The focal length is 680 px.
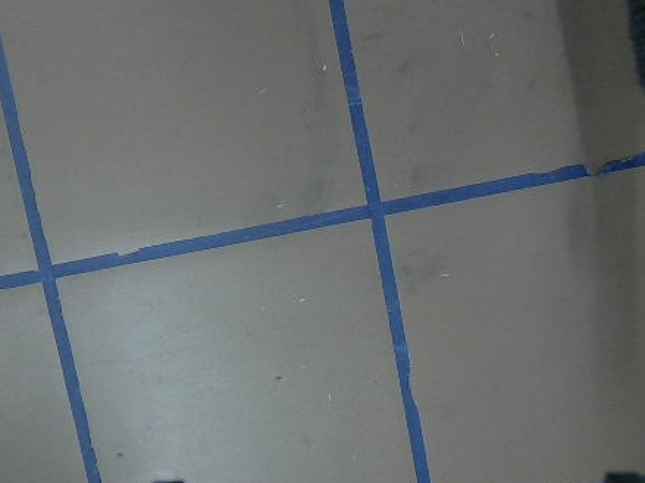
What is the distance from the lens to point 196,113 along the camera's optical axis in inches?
19.16

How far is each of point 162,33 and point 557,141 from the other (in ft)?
0.948

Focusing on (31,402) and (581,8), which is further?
(31,402)

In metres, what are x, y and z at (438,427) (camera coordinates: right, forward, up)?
(0.086, 0.504, -0.139)

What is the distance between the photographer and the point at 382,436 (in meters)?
0.506

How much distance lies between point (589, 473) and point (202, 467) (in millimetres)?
291

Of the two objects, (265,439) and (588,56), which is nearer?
(588,56)

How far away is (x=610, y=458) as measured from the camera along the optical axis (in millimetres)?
503

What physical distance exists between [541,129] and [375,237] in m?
0.140

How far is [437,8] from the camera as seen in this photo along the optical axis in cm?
47.5

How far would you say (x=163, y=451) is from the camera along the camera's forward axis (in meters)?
0.512

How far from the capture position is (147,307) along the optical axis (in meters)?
0.501

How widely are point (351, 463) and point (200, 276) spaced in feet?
0.588

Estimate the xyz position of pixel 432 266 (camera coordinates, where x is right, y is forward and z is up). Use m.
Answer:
(0.080, 0.493, -0.018)

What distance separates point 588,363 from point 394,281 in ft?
0.511

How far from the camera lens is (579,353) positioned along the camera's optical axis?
496 millimetres

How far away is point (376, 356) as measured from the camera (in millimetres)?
500

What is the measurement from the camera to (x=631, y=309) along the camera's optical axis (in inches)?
19.36

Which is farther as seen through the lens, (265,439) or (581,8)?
(265,439)

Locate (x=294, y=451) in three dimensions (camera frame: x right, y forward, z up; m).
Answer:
(-0.021, 0.509, -0.157)

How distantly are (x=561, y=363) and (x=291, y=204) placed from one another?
230 millimetres
